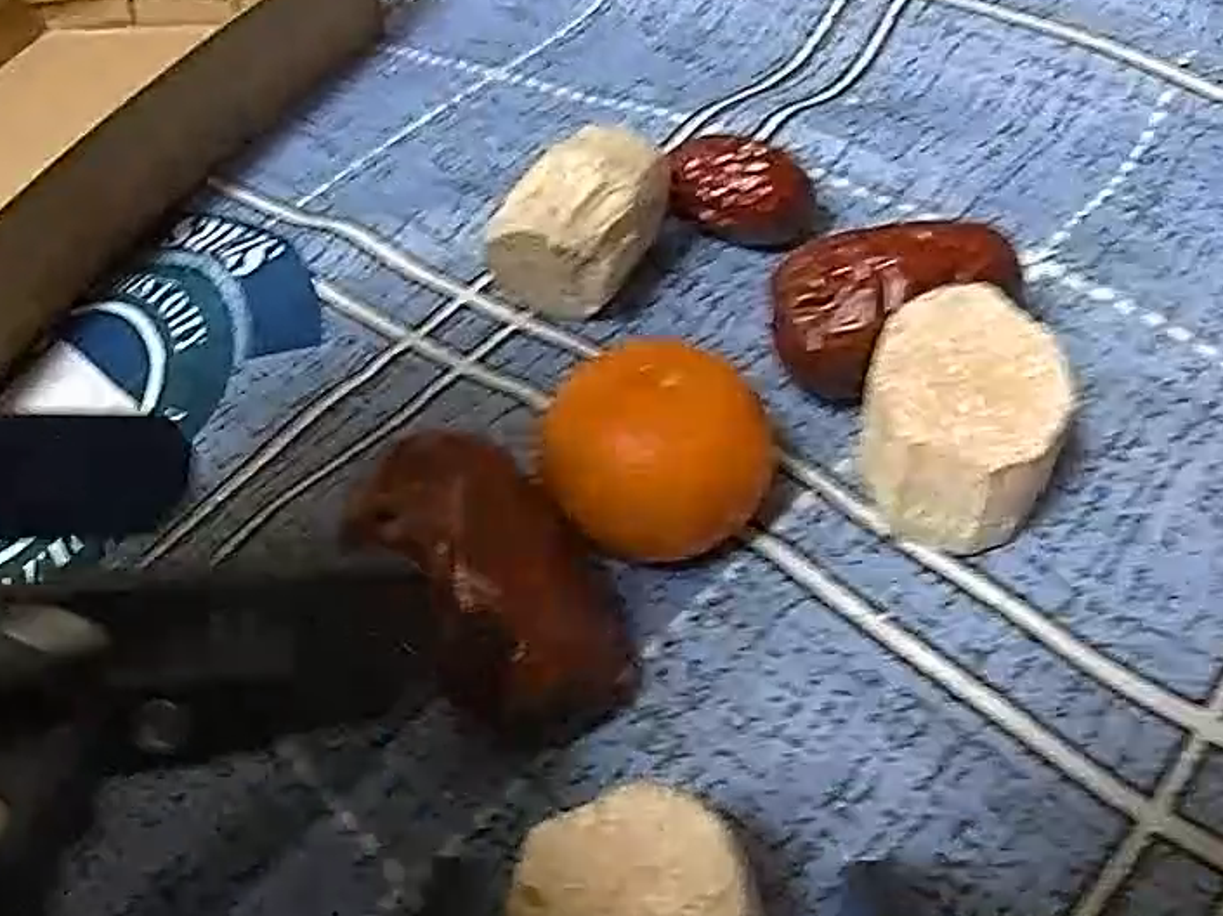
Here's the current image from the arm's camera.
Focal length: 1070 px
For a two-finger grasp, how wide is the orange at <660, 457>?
0.033 m
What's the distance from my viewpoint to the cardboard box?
0.281 m
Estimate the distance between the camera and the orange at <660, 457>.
0.144 m
